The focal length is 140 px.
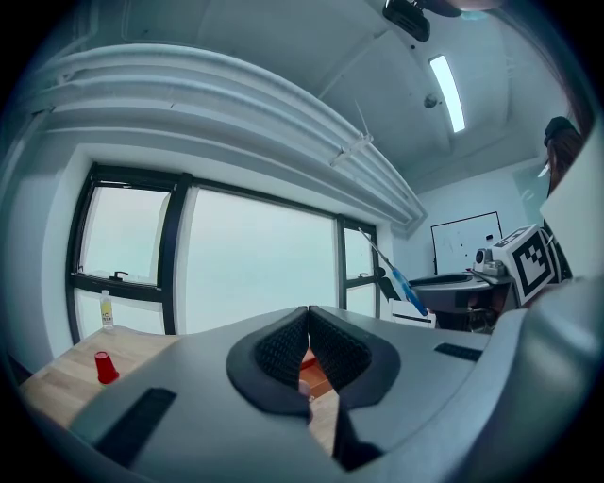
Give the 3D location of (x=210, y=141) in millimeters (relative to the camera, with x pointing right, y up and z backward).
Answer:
(-626, 667, -745)

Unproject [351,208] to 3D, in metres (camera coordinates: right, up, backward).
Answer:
(0.546, 0.355, -1.570)

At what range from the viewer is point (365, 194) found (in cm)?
164.3

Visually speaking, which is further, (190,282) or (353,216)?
(353,216)

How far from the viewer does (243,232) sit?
1.129m

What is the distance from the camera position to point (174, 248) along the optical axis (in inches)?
29.40

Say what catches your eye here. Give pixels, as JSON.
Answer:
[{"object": "scissors", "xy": [397, 274]}]

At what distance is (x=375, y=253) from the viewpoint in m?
2.162

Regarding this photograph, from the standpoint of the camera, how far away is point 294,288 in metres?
1.314

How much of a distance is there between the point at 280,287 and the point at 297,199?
0.847 meters

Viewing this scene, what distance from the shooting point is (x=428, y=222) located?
2300mm

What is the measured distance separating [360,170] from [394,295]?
65.27 inches

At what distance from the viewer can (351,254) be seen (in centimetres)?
185.0

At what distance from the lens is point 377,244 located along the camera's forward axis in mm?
2194

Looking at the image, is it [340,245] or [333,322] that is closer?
[333,322]

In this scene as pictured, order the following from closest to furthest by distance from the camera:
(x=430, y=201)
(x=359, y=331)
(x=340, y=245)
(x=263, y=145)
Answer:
(x=359, y=331) < (x=263, y=145) < (x=340, y=245) < (x=430, y=201)

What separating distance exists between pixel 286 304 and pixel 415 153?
3.569 metres

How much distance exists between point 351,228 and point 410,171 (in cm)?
240.1
